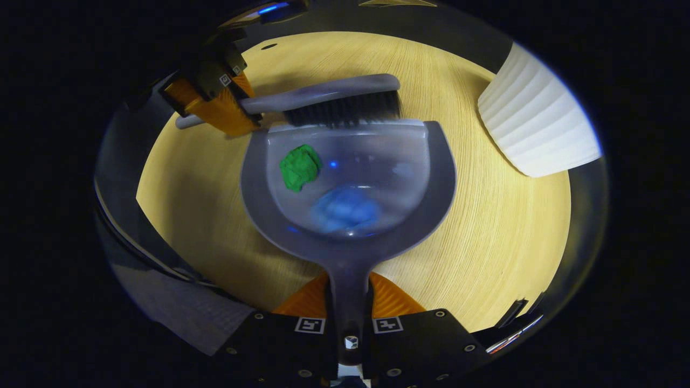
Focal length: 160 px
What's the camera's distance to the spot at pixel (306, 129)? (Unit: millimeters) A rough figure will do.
159 millimetres
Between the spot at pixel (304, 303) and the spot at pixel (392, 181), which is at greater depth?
the spot at pixel (392, 181)
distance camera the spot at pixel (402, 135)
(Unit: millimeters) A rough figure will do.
153 millimetres
